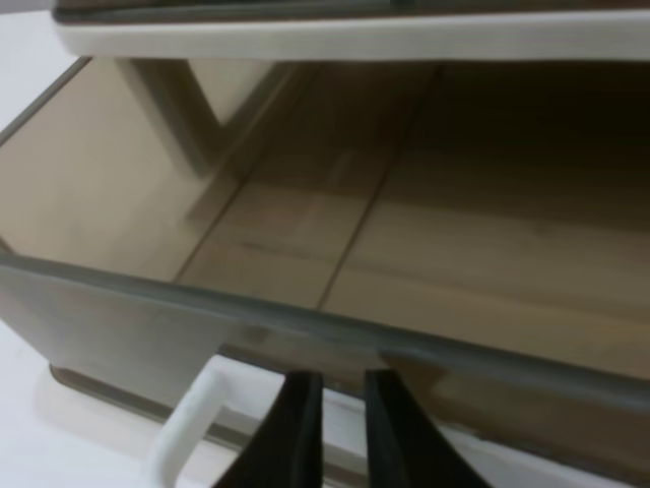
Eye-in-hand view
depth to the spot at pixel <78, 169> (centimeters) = 23.4
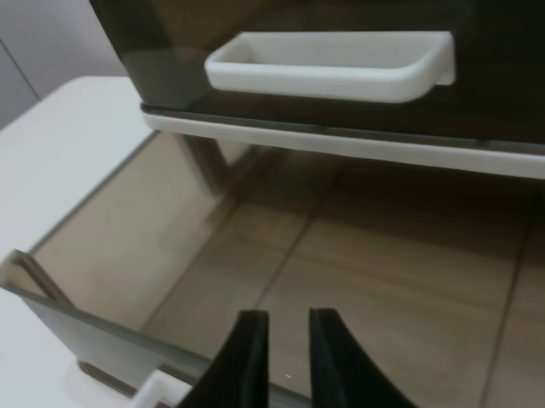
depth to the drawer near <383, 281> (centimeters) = 32.0
